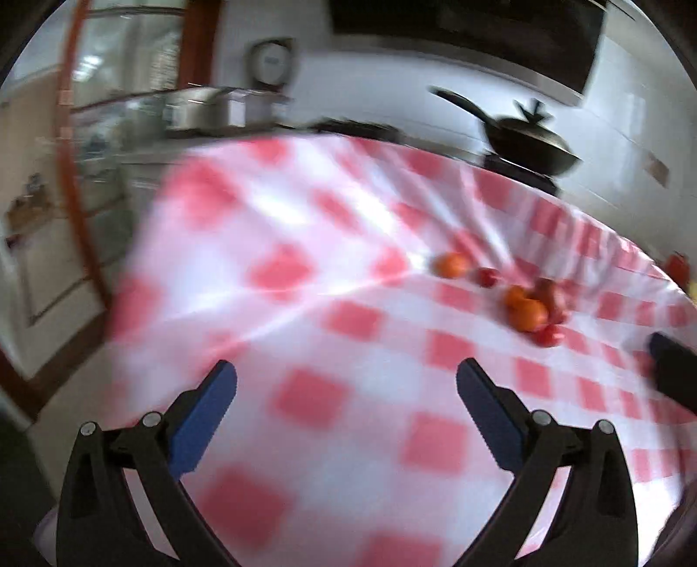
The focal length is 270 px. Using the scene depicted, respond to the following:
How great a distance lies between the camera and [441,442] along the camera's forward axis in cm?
18.4

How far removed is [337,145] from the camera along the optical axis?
0.359 metres

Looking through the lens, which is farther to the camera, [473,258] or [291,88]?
[291,88]

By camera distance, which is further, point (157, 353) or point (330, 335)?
point (330, 335)

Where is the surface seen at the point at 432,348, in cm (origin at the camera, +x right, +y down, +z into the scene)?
(9.1, 6.6, 27.2)

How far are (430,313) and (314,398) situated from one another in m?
0.181

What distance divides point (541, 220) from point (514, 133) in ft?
0.891

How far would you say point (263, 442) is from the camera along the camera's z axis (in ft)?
0.559

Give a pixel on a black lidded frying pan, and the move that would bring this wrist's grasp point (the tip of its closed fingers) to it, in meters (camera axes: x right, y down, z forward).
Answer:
[529, 140], offset (0.399, -0.356, 0.292)

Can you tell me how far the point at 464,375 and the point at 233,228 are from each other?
203 millimetres

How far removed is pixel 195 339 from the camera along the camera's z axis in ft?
0.652

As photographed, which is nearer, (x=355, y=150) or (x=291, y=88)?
(x=355, y=150)

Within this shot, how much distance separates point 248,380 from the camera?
0.213m

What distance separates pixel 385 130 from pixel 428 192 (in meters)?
0.375

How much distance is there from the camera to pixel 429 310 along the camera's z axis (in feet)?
1.065

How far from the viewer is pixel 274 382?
21.7cm

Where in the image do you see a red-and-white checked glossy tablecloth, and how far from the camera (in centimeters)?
(305, 271), 27.6 centimeters

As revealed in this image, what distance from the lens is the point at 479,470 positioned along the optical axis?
6.34 inches

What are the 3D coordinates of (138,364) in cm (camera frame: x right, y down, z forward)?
(-16.3, 6.1, 15.6)
